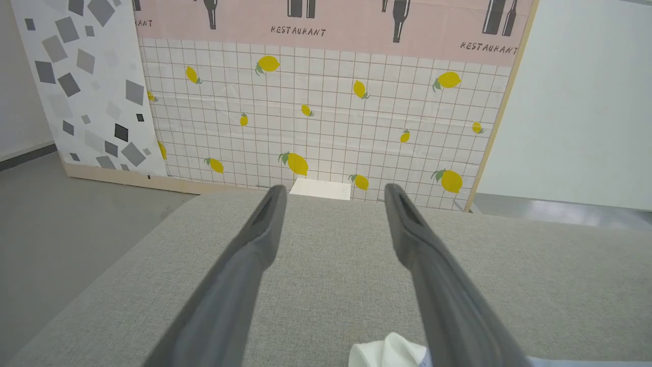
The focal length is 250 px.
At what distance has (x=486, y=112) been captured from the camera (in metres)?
0.83

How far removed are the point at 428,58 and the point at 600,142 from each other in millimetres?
887

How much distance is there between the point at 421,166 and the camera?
93.3cm

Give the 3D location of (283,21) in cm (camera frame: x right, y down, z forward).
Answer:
(-13.0, -48.3, 77.6)

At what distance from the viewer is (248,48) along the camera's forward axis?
0.82 meters

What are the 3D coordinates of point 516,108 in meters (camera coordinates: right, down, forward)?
(0.767, -0.264, 0.967)

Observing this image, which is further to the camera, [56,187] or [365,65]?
[56,187]

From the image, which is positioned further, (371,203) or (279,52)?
(279,52)

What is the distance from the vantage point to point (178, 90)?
91.5 centimetres

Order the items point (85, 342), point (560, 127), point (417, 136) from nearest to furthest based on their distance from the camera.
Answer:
point (85, 342)
point (417, 136)
point (560, 127)

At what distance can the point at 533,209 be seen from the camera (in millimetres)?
1143

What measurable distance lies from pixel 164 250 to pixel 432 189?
2.962 ft

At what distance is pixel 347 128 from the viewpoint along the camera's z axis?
35.61 inches

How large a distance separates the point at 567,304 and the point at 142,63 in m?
1.26

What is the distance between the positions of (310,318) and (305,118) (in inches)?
29.46

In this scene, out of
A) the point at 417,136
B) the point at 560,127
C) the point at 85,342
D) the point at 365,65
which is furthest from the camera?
the point at 560,127

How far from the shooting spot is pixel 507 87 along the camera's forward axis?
789mm

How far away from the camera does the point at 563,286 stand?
29.2 cm

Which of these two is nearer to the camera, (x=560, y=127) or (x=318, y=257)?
(x=318, y=257)

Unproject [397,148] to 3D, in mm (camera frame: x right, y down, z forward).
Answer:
(267, -96, 915)

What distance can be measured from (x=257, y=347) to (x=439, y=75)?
86.4 cm

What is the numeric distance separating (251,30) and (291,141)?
0.39 m

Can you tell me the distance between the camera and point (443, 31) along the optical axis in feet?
2.44
